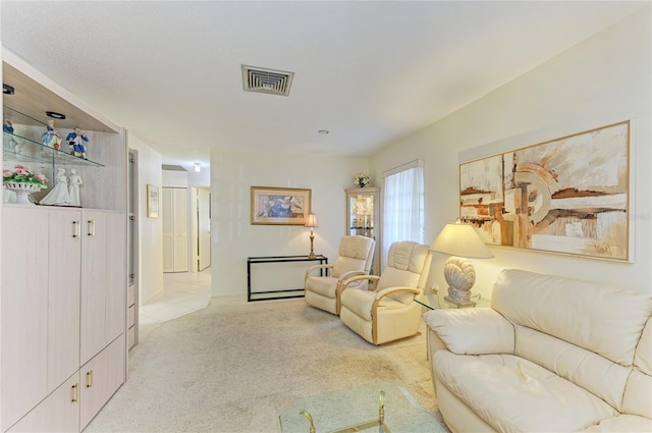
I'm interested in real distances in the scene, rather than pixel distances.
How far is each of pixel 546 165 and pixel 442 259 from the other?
4.75 ft

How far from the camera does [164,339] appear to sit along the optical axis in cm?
290

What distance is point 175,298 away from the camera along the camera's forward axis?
14.7 ft

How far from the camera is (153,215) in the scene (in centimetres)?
437

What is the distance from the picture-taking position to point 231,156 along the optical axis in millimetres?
4539

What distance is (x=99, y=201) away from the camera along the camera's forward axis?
6.82ft

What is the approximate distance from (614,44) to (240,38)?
2.32m

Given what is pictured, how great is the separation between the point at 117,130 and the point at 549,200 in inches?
131

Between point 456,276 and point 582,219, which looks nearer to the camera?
point 582,219

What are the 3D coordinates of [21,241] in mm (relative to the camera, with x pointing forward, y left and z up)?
(1306, 1477, -124)

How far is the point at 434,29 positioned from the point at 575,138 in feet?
3.96

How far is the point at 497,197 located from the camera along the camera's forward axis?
2.42 m

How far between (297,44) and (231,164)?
3.09m

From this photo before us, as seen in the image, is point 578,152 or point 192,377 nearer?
point 578,152

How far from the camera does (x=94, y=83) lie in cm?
227

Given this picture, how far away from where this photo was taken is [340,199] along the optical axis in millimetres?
5109

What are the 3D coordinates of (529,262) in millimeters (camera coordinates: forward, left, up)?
(2154, -1629, -367)

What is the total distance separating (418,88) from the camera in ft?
7.87

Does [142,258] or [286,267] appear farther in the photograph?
[286,267]

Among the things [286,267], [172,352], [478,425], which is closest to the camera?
[478,425]

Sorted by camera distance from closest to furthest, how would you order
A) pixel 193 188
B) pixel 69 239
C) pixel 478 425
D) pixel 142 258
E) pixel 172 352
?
pixel 478 425 < pixel 69 239 < pixel 172 352 < pixel 142 258 < pixel 193 188

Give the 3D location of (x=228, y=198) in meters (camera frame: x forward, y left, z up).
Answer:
(4.55, 1.65, 0.31)

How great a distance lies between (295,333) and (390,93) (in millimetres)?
2694
